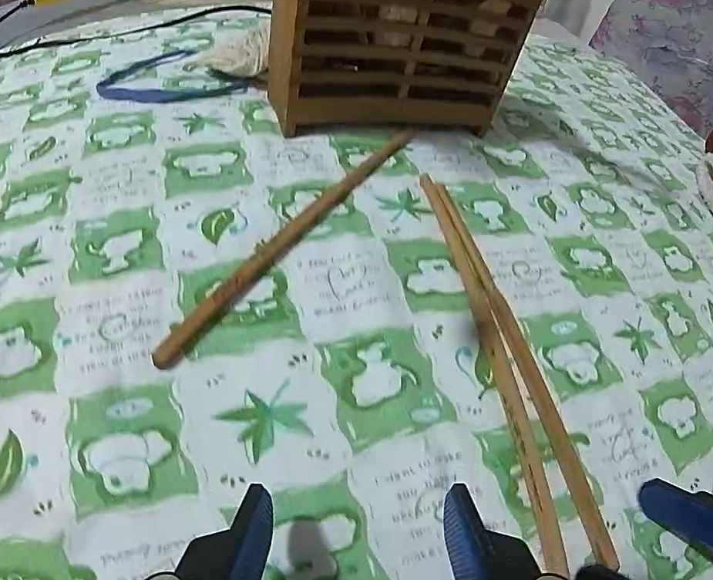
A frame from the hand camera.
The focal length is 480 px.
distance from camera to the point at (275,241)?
Maybe 20cm.
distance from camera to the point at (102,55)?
Maybe 32cm.
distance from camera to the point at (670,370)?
Maybe 20cm.
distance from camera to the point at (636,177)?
Maybe 33cm.
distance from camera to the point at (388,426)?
Maybe 16cm.
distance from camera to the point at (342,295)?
Maybe 19cm.
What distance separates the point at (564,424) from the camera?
Close to 17cm.
